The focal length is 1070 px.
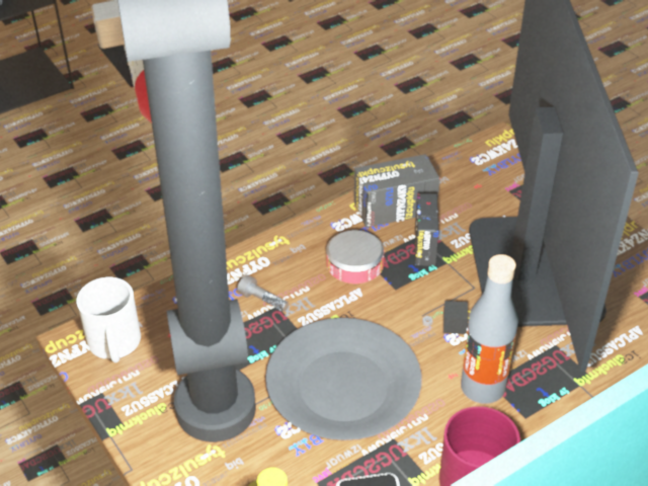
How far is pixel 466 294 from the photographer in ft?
5.102

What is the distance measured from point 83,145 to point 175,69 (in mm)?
1969

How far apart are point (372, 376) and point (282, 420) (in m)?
0.138

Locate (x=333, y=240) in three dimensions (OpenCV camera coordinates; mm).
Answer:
(14, -4, 1586)

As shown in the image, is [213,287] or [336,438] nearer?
[213,287]

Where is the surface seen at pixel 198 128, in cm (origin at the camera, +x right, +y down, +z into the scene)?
(-11.5, -10.6, 98.2)

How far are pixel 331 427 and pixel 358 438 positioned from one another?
1.79 inches

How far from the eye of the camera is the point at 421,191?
5.371 feet

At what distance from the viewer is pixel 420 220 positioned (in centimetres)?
156.2

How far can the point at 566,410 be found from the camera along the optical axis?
1.405m

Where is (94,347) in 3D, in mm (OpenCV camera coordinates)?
(-316, 144, 1463)

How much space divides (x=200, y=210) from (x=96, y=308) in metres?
0.481

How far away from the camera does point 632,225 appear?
165.8cm

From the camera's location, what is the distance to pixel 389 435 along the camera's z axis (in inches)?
54.20

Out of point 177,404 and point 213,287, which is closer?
point 213,287

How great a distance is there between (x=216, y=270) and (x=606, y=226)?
438 mm

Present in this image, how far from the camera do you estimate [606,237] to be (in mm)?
1205

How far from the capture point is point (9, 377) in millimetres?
2256

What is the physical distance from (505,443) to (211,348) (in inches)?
14.89

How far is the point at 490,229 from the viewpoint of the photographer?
1.638 metres
